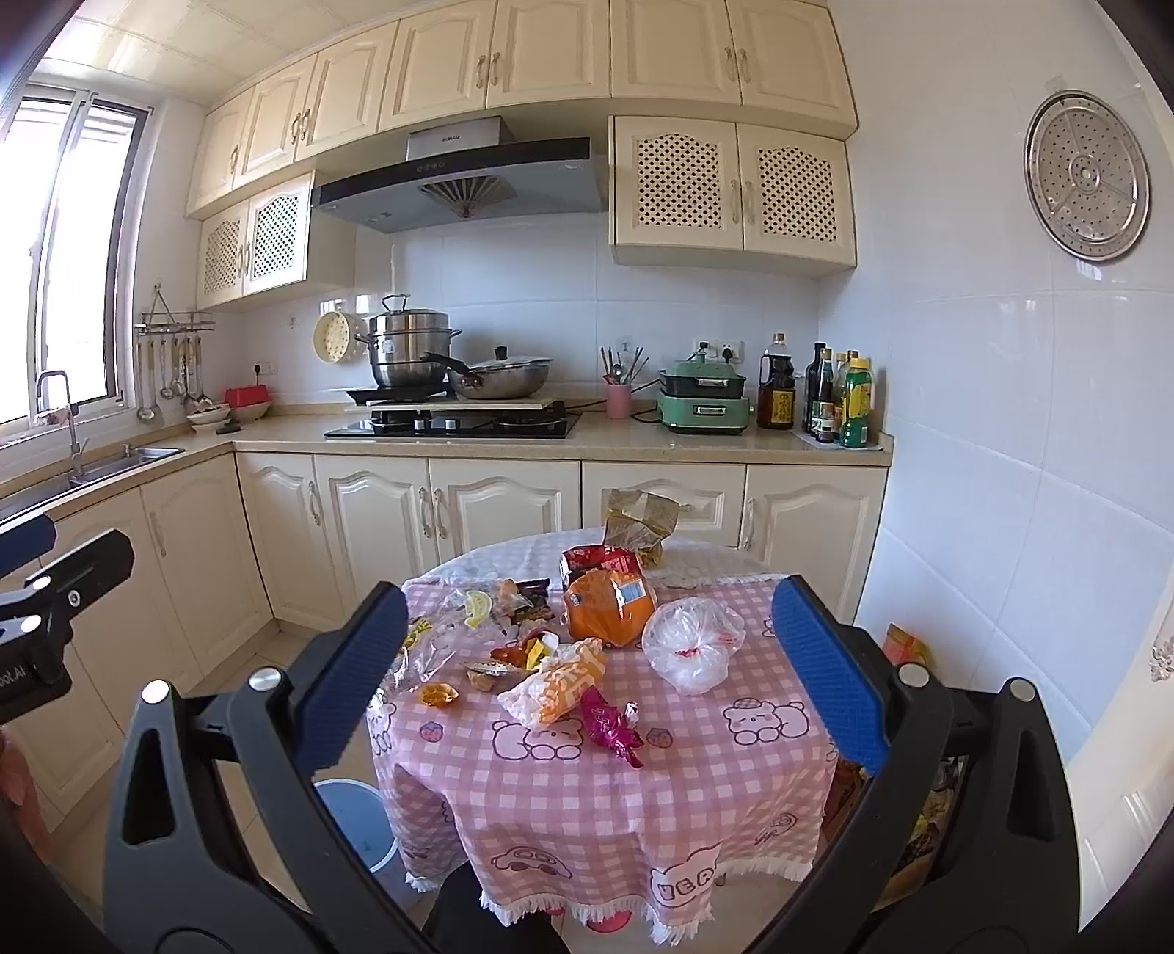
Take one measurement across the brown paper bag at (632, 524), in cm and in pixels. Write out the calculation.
Physical span ≈ 9.1 cm
Edges: (604, 516), (670, 535)
Span in pixels = √((670 − 604)² + (535 − 516)²) = 69 px
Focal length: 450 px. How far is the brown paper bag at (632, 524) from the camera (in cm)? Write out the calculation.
Distance = focal length × physical span / span in pixels = 450 × 9.1 / 69 = 59.3 cm
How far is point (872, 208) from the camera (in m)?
0.994
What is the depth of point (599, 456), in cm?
109.8
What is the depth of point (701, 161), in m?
1.133
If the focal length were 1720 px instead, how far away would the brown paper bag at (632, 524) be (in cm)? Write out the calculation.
Distance = focal length × physical span / span in pixels = 1720 × 9.1 / 69 = 226.8 cm
